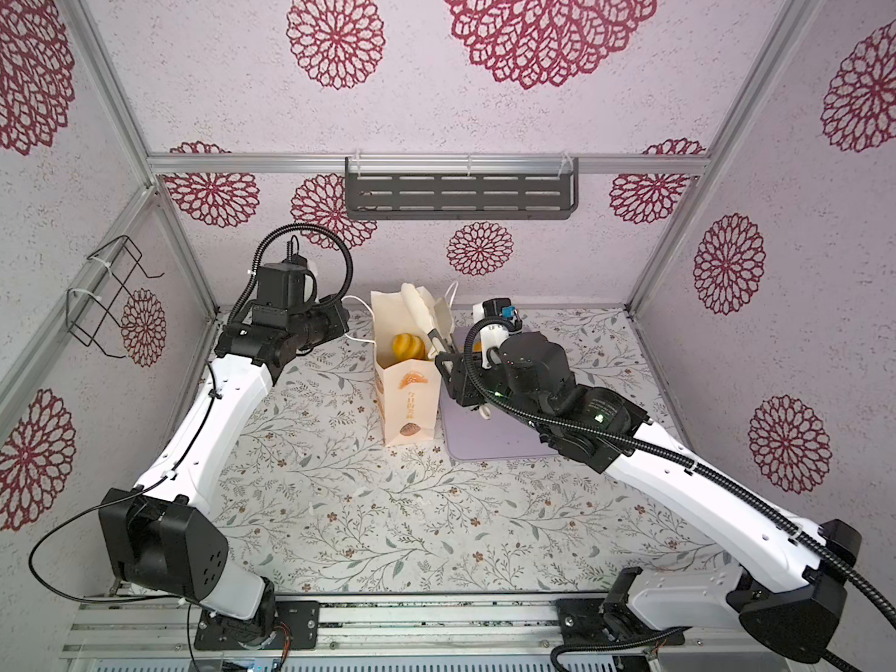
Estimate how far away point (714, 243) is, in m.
0.975
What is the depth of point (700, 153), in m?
0.950
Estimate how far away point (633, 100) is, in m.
0.870
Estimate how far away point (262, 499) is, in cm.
89.9
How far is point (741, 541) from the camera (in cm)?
42.2
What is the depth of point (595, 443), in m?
0.469
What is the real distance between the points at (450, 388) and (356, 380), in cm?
48.7
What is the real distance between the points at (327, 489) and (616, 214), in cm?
91.5
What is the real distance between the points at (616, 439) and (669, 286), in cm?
86.8
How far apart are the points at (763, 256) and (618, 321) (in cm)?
39.8
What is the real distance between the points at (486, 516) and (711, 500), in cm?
50.2
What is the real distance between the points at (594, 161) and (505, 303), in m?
0.547
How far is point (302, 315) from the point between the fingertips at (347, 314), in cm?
15.3
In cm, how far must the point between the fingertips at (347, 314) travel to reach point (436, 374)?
19.3
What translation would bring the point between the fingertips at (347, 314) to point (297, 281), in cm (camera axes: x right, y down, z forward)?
-4.3, -2.8, -19.7
